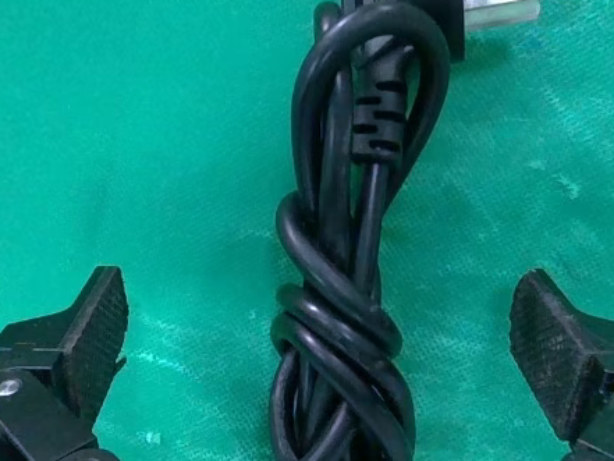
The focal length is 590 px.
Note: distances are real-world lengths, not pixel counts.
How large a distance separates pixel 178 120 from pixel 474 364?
12.5 centimetres

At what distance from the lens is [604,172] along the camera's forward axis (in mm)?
190

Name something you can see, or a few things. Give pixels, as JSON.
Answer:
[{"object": "cable", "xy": [351, 293]}]

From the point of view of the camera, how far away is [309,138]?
0.497ft

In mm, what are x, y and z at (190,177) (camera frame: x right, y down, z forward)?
(-40, -18, 199)

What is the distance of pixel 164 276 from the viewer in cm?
20.2

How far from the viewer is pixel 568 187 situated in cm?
19.0

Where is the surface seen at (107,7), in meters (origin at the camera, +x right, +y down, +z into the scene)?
(-0.066, -0.074, 0.198)

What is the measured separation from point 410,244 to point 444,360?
3.9cm

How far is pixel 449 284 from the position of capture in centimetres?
19.3

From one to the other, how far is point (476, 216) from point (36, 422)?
0.143m

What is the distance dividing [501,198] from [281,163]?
71 mm

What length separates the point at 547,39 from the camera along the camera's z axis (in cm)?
18.9

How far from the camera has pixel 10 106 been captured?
7.97 inches

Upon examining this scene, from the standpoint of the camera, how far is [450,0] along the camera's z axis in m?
0.150
